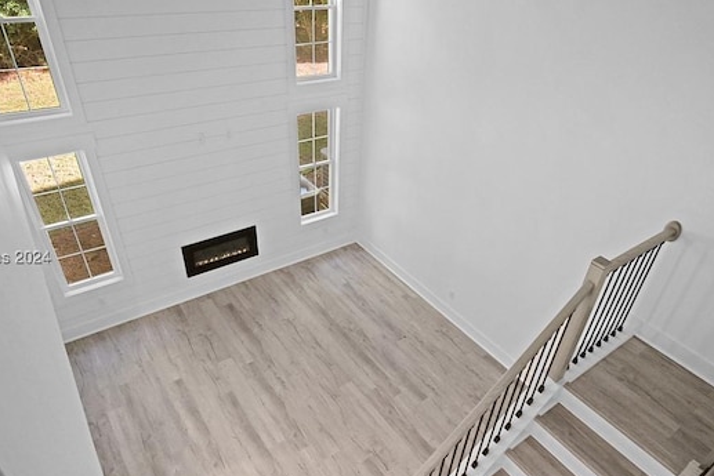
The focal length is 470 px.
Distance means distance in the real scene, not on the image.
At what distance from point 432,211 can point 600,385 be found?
2685 mm

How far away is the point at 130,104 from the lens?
14.7ft

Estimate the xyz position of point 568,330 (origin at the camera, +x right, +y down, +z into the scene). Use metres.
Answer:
(1.36, 0.59, 2.88)

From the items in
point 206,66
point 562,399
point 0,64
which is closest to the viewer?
point 562,399

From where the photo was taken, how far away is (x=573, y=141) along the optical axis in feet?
12.0

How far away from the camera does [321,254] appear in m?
6.61

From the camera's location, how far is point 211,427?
14.0ft

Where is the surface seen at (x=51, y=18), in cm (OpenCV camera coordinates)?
(-240, -173, 393)

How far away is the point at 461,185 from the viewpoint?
4.82 meters

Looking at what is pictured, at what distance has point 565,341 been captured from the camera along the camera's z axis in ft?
9.60

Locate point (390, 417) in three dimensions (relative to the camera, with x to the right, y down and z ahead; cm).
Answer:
(32, 172, 436)

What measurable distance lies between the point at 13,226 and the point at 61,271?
3082 mm

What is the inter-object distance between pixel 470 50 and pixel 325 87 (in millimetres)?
1855

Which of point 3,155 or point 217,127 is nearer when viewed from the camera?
point 3,155

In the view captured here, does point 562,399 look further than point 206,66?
No

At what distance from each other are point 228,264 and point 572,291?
395 cm

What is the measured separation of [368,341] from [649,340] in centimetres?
278

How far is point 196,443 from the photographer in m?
4.13

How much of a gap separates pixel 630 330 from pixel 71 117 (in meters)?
5.07

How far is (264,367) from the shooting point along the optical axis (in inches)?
191

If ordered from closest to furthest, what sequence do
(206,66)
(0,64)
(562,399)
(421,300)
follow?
(562,399) → (0,64) → (206,66) → (421,300)

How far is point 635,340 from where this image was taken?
353cm
